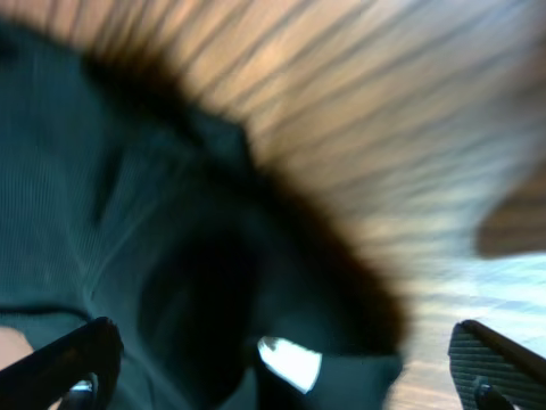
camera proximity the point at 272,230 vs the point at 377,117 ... the point at 377,117
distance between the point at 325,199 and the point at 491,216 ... 4.9 cm
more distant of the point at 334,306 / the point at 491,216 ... the point at 334,306
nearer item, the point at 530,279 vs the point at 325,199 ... the point at 530,279
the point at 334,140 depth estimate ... 10.9 cm
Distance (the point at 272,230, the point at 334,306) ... 3.7 cm
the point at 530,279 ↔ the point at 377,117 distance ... 6.1 cm
